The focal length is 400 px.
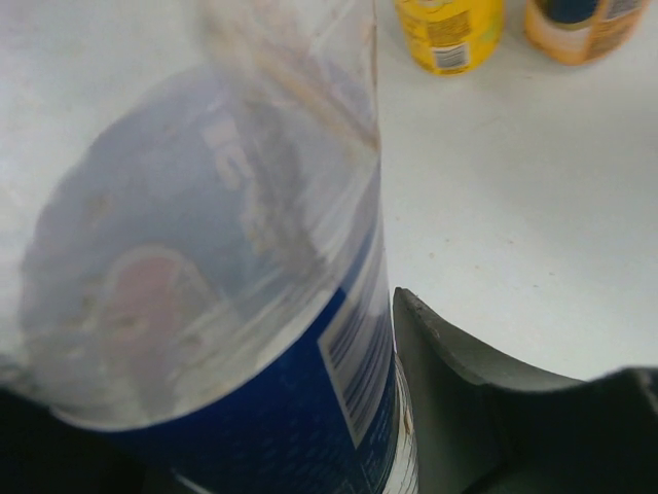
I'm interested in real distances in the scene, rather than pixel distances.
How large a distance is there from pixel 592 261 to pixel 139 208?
0.295m

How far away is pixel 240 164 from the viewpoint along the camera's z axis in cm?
28.0

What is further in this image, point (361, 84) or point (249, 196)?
point (361, 84)

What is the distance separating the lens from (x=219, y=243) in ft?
0.868

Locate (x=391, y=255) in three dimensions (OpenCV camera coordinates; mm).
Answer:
(46, 4, 313)

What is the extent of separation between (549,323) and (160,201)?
0.270m

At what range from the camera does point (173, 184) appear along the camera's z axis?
0.262 m

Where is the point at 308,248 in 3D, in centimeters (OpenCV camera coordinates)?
(-1.7, -0.1, 28.9)

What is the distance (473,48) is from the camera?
263mm

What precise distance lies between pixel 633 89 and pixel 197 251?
0.302 meters

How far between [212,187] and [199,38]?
0.107 metres

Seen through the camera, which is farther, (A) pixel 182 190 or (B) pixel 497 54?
(B) pixel 497 54

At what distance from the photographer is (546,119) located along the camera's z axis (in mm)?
276

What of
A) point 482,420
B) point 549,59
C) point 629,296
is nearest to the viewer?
point 482,420

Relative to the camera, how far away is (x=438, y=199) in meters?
0.301

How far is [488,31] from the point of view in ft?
0.837

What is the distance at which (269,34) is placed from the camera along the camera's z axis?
0.291 m

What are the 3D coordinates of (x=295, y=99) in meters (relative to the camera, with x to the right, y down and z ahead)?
(-0.028, -0.112, 0.298)

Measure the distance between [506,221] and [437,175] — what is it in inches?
2.36

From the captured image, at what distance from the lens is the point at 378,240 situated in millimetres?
314

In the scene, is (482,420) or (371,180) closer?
(482,420)

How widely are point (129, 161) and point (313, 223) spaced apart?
128 millimetres

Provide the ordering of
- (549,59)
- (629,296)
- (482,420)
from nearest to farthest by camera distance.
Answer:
1. (482,420)
2. (629,296)
3. (549,59)
